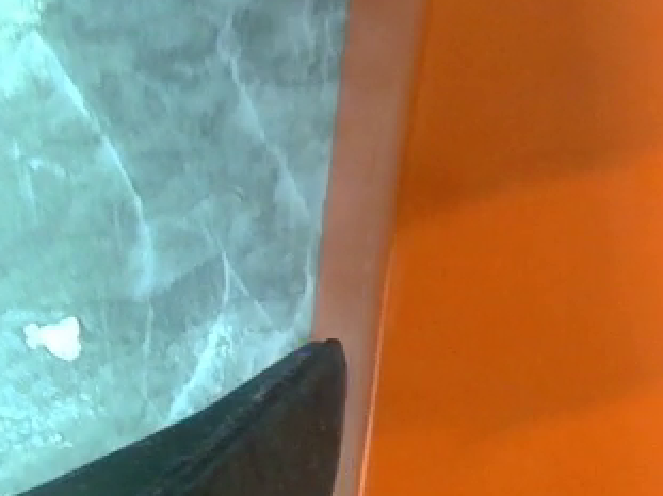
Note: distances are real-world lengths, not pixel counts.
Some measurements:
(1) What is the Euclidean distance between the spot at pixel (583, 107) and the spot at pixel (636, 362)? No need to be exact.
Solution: 6 cm
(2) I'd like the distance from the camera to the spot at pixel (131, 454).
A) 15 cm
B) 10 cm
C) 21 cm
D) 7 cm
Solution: B
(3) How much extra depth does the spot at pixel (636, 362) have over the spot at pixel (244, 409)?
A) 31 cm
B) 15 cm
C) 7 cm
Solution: C
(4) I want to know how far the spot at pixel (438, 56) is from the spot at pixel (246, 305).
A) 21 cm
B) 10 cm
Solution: B
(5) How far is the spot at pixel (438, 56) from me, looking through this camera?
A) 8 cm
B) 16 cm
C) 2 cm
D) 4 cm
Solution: B
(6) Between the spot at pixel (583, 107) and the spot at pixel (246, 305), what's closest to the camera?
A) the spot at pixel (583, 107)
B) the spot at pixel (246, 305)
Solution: A
